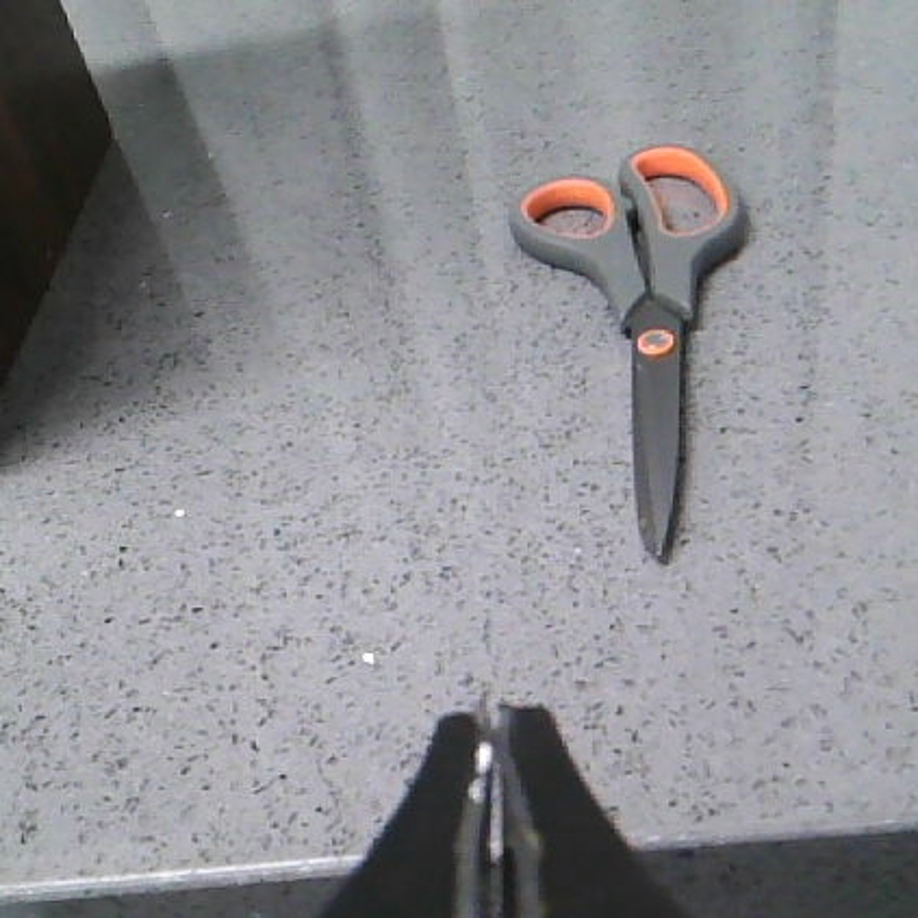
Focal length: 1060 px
Are my finger tips less than 20 cm off from the scissors located at x=645, y=285? Answer yes or no.

No.

